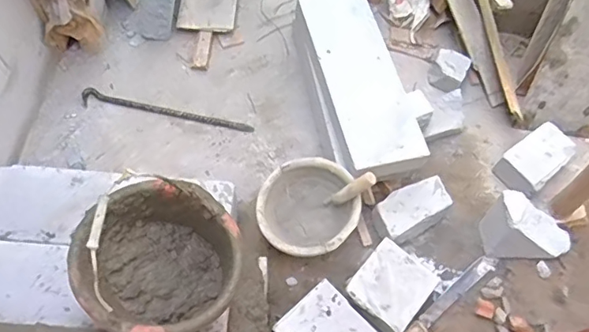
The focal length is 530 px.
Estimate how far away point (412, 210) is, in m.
1.42
